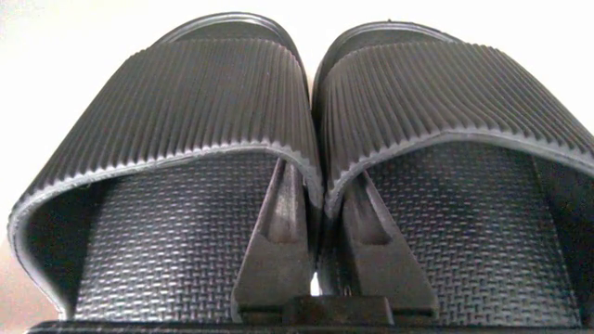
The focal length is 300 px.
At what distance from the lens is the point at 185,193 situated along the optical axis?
0.479 ft

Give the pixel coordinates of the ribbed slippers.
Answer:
(204,102)

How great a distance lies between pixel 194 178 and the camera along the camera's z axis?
0.498 ft
